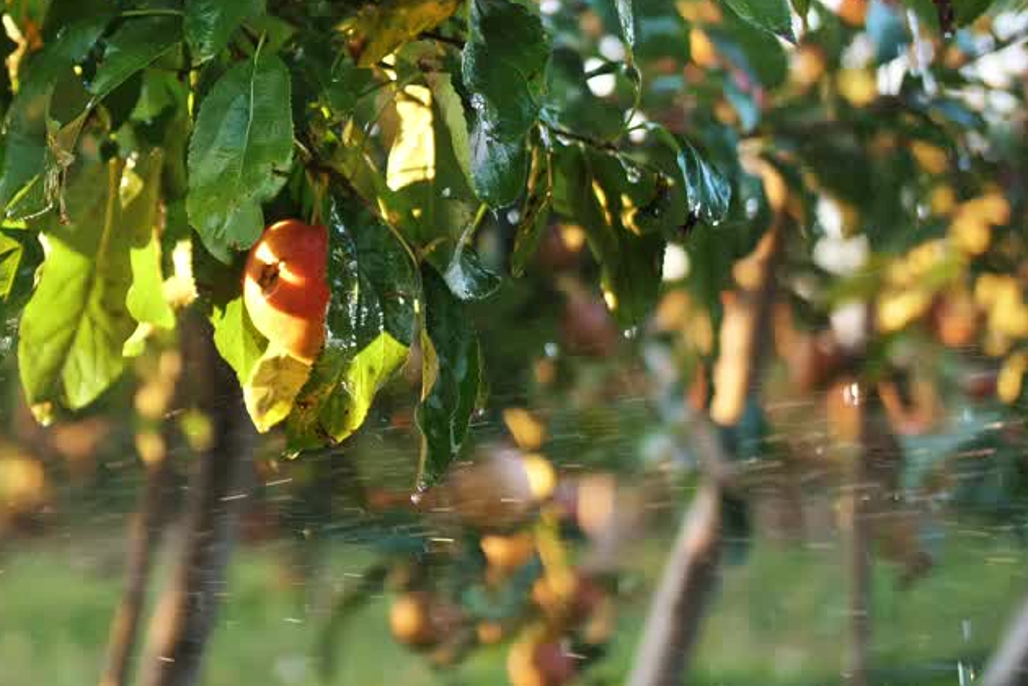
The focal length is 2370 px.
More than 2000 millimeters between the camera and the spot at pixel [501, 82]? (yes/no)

no

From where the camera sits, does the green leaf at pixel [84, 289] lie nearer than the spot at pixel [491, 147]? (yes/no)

no

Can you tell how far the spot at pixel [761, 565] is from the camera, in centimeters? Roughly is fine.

179

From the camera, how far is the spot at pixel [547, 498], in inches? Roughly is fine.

75

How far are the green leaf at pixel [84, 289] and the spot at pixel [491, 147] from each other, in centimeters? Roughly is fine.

22

